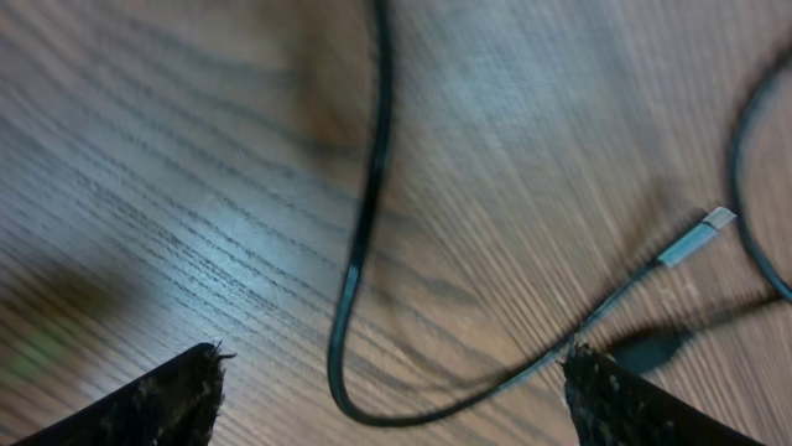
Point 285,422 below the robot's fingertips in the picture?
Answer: Yes
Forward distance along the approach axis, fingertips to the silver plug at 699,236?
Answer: Roughly 7.9 cm
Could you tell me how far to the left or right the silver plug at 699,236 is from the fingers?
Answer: 12.9 cm right
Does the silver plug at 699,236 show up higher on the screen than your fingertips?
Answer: Yes
